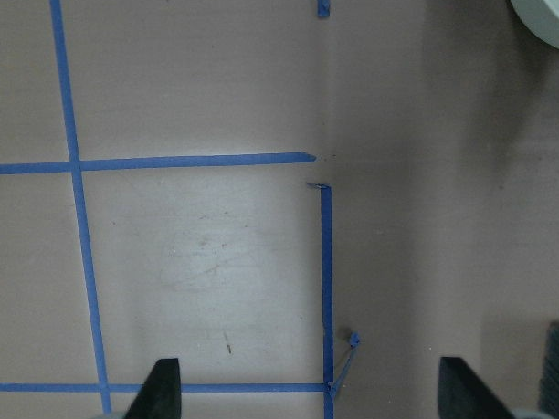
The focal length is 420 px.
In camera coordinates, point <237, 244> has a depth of 417 millimeters.
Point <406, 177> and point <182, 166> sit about 212 millimeters from each other.
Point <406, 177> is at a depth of 395 millimeters.
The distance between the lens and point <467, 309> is 415 millimeters.
